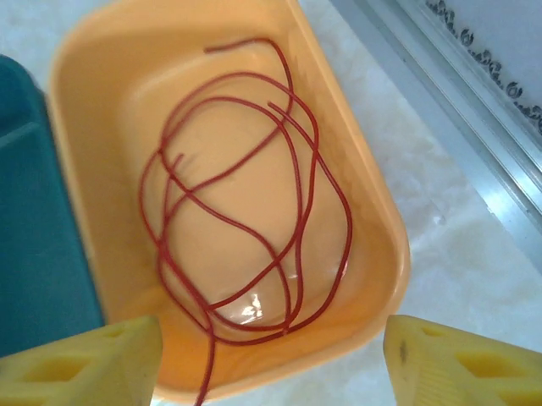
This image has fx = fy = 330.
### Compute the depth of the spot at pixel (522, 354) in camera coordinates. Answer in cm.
It's 6.8 cm away.

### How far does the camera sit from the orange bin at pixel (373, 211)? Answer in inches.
Maybe 6.8 in.

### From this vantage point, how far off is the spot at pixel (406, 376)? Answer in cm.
I'd say 8.0 cm.

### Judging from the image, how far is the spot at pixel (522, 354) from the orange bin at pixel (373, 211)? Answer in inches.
~4.3 in

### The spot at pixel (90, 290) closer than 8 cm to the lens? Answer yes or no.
No.

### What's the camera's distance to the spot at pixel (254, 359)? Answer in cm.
18.5 cm or so.

